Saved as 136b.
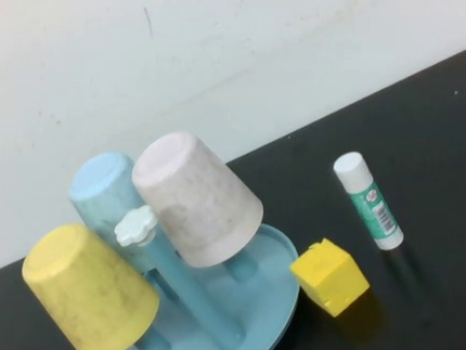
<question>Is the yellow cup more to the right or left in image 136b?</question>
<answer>left</answer>
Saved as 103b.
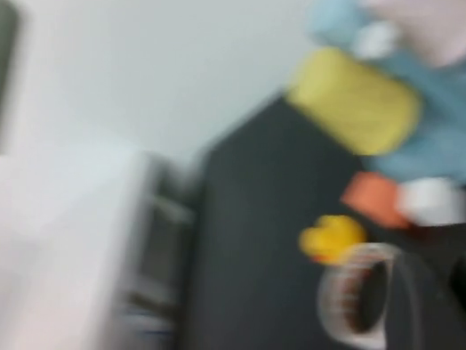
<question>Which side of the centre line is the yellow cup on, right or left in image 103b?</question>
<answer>right</answer>
